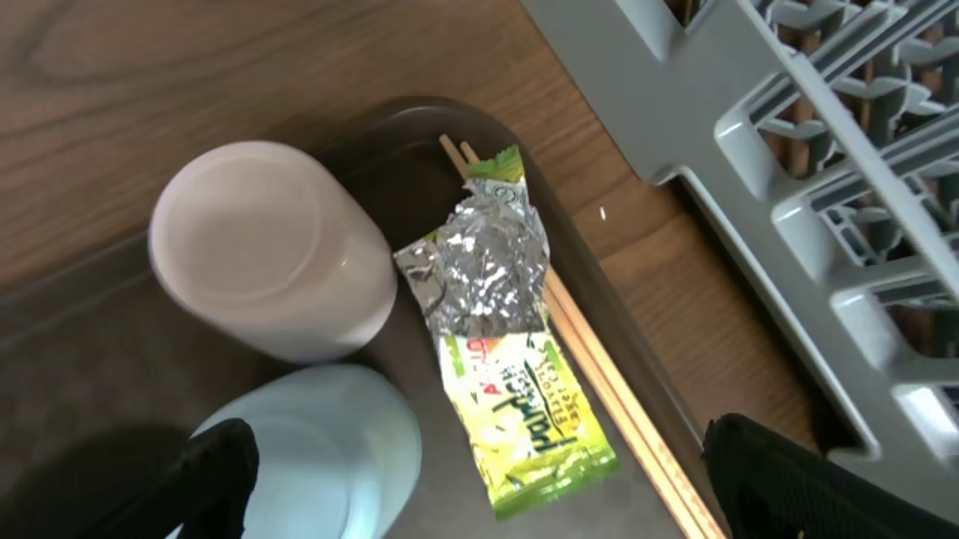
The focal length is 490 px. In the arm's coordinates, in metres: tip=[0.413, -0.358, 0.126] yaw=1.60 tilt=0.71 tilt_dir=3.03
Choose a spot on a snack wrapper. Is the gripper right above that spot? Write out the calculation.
Snack wrapper: at (474, 267)
Going straight down, the gripper lands at: (445, 413)
Gap right in the picture ≈ 0.009 m
Gap up in the picture ≈ 0.059 m
Picture right, in the arm's axes = (cos(yaw), sin(yaw)) = (cos(1.60), sin(1.60)) = (-0.029, 1.000)
Picture up, in the arm's axes = (-sin(yaw), cos(yaw)) = (-1.000, -0.029)
Move = gap right * picture right + gap up * picture up = 0.009 * (-0.029, 1.000) + 0.059 * (-1.000, -0.029) = (-0.059, 0.007) m
New position = tip + move = (0.413, -0.358) + (-0.059, 0.007) = (0.354, -0.351) m
Length of the move = sqrt((-0.059)^2 + 0.007^2) = 0.059 m
Lined up (within 0.02 m)? 0.059 >= 0.02, so no
